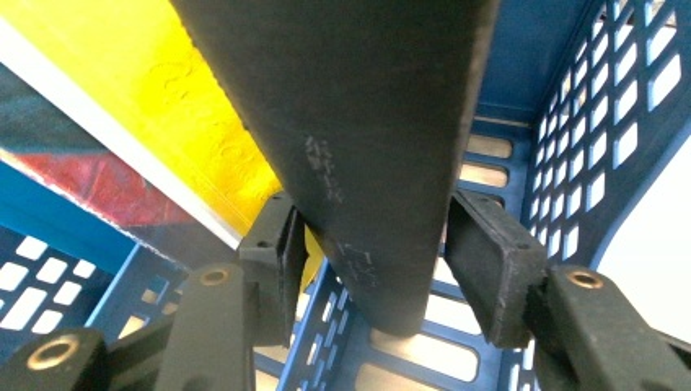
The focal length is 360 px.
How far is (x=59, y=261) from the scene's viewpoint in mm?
203

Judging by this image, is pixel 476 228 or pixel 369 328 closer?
pixel 476 228

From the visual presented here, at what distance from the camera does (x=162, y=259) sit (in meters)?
0.164

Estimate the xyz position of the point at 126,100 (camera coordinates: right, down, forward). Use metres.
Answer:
(-0.056, -0.024, 0.091)

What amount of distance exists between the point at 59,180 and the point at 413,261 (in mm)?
100

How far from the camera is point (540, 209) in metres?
0.187

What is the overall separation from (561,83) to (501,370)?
0.165m

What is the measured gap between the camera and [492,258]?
0.075 m

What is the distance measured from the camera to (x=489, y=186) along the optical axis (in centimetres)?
23.6

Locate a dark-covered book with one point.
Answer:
(359,123)

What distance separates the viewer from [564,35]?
0.199 m

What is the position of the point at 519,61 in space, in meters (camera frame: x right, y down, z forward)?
(0.109, -0.084, 0.221)

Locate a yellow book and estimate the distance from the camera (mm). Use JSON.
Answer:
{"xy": [186, 106], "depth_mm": 106}

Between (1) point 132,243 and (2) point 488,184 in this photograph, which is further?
(2) point 488,184

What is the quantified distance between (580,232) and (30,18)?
16.2 centimetres

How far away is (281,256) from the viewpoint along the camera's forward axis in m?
0.074

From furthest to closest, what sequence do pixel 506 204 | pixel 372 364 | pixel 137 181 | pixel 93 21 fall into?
pixel 506 204 > pixel 372 364 > pixel 137 181 > pixel 93 21

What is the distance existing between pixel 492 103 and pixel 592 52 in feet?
0.264

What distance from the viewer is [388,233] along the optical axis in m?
0.074
